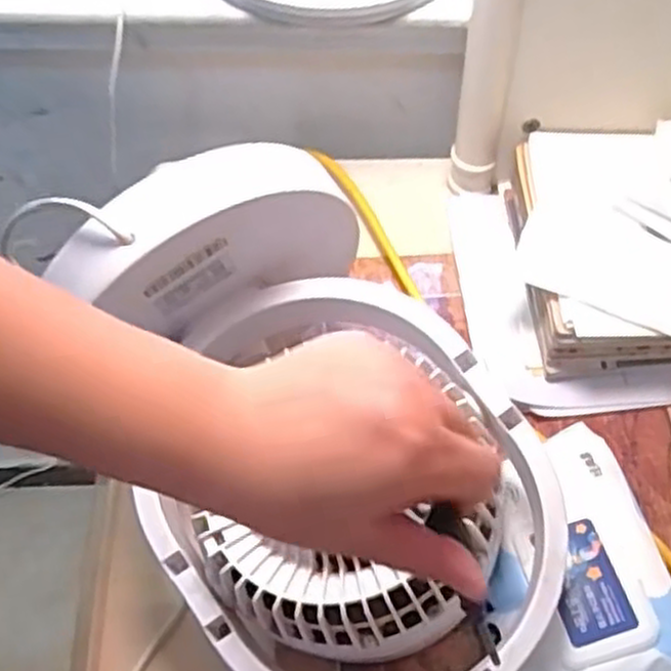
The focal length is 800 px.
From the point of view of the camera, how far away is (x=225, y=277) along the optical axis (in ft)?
1.578

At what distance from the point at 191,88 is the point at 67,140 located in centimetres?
15.2

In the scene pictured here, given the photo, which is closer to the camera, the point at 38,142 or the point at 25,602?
the point at 38,142

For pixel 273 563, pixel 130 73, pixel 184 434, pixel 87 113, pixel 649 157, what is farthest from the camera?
pixel 87 113

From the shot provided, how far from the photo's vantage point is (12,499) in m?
1.394

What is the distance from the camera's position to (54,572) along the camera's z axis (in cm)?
133.0

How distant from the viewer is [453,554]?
291mm

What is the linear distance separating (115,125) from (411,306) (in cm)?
39.1

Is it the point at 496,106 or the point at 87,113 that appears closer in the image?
the point at 496,106

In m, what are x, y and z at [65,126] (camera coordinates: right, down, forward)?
(-0.240, -0.184, 0.773)

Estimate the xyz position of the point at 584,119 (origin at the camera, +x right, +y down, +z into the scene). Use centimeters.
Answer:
(20.4, -17.5, 66.0)

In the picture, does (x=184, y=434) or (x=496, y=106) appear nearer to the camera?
(x=184, y=434)

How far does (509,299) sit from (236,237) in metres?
0.271

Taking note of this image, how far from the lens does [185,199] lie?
16.79 inches

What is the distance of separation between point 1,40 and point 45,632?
967 millimetres

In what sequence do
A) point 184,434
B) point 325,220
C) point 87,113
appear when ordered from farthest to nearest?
1. point 87,113
2. point 325,220
3. point 184,434

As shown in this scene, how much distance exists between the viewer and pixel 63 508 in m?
1.379

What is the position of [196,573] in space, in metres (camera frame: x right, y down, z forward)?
(-0.077, 0.133, 0.441)

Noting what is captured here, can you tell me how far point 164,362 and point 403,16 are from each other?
1.352ft

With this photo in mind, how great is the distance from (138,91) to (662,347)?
472 mm

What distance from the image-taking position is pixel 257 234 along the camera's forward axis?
46.6 cm

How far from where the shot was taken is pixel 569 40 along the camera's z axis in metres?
0.615

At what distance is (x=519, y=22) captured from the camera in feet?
1.973
